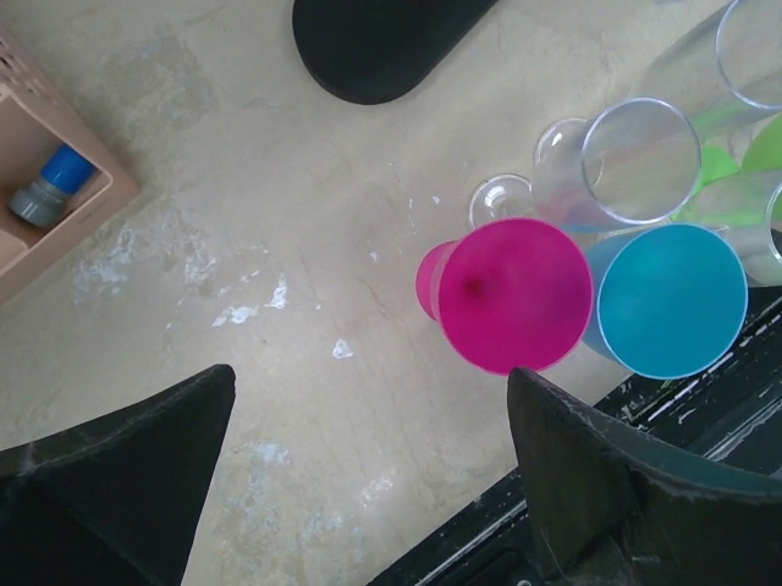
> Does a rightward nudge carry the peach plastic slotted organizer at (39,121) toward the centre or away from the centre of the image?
toward the centre
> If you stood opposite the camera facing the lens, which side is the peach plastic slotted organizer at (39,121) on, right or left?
right
